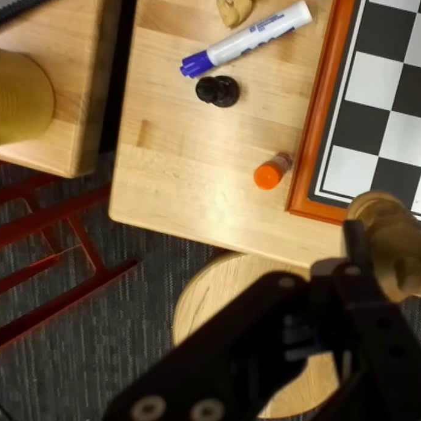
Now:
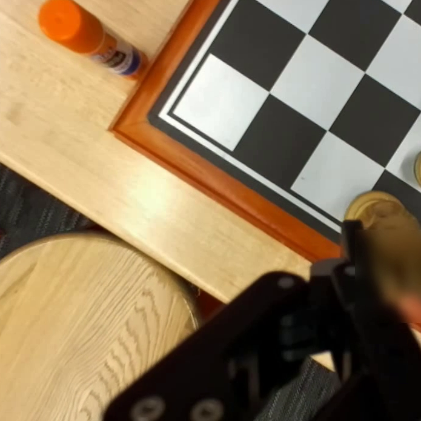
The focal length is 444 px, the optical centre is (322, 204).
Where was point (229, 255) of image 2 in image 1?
hidden
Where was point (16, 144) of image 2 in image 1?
[229, 235]
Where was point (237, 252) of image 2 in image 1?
hidden
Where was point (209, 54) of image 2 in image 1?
[333, 145]
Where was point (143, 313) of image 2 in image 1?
hidden
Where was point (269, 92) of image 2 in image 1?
[378, 156]
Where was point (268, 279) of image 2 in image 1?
on the gripper
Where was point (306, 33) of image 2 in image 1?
[390, 110]
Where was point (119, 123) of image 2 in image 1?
[290, 204]
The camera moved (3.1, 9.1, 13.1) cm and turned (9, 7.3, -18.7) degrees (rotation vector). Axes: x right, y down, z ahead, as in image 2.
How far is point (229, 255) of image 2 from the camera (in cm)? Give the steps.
Match in image 1: hidden, so can't triangulate
Estimated depth: about 27.6 cm
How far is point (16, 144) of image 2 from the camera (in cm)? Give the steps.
Match in image 1: (229, 235)
Lens distortion: small
Without the rotation = (229, 235) rotated by (-9, -7.3, 18.7) degrees = (149, 265)
Parallax in x = 149 - 16 = 133 px
Pixels from centre = 149 - 322 = -173 px
Depth = (focal length * move right - pixels from centre * move ahead) / parallax = (444 * 3.1 - (-173) * 13.1) / 133 = (1376.4 - (-2266.3)) / 133 = 3642.7 / 133 = 27.4 cm
